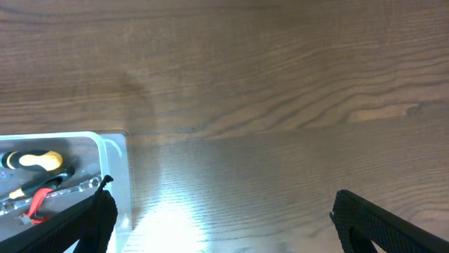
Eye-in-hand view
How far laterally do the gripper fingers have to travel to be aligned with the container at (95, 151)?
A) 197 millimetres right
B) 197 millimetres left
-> B) 197 millimetres left
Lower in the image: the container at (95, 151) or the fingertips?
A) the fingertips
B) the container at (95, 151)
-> A) the fingertips
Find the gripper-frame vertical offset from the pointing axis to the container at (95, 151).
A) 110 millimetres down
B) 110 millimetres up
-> A) 110 millimetres down
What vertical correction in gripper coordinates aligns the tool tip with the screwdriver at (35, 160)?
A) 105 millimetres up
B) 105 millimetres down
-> B) 105 millimetres down
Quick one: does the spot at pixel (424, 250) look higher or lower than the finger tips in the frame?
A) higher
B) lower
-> B) lower
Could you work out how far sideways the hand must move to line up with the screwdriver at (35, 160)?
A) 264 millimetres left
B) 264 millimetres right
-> A) 264 millimetres left
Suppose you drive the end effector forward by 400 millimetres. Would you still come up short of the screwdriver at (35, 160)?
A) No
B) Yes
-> A) No
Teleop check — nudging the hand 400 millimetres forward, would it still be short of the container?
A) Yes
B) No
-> B) No
